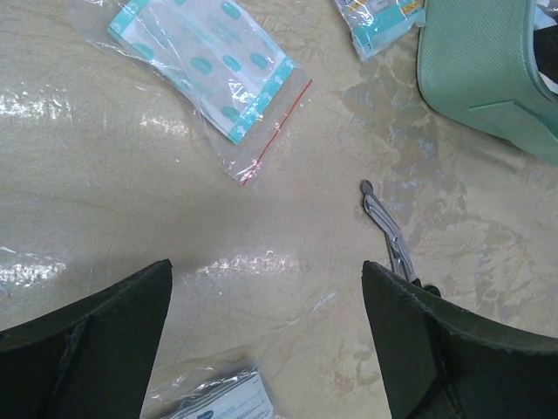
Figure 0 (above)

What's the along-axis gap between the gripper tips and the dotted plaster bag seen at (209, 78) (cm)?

About 10.4 centimetres.

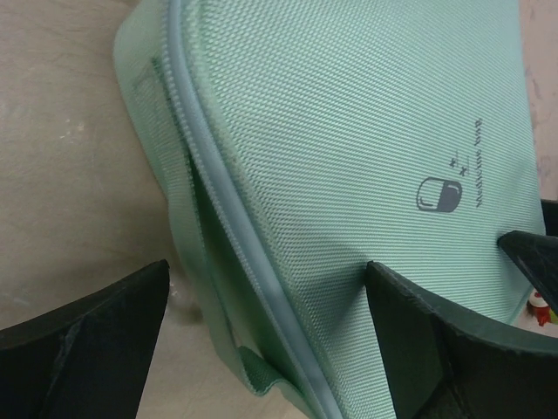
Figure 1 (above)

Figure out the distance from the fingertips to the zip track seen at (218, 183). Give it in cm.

About 5.3 centimetres.

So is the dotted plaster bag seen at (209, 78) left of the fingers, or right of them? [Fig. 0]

Left.

